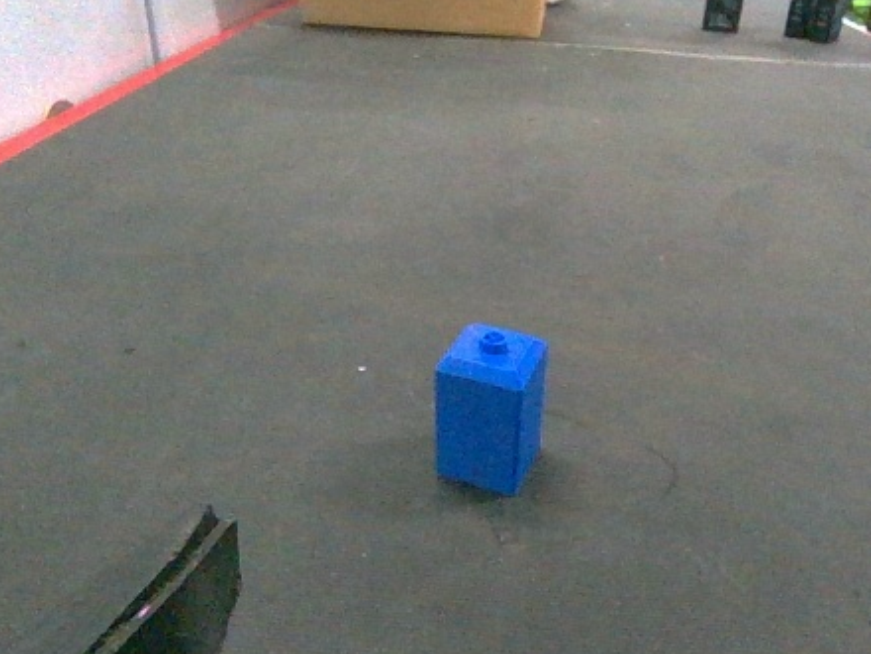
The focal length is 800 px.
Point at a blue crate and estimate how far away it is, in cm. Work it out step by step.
Position in the image: (489, 379)
Edges: (483, 489), (493, 328)
Apparent size = sqrt((493 - 483)^2 + (489 - 328)^2) = 161 px
True size ≈ 8.1 cm
Depth = focal length * true size / apparent size = 800 * 8.1 / 161 = 40.2 cm
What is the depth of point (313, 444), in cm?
43.0
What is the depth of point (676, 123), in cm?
101.4
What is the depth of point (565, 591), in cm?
35.1
